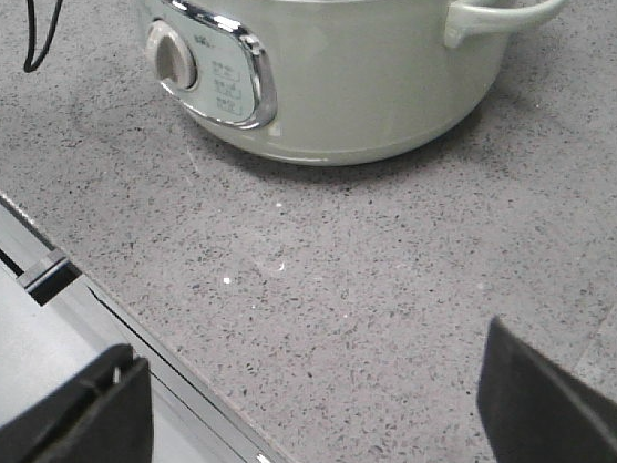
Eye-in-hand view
**Is the gripper going to be short of the pot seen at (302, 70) even after moving 8 cm in the direction it points? (Y/N)**
Y

**Compute the up-down displacement of the pot from the gripper's pointing axis in the tool frame. I need it in cm.**
up by 5

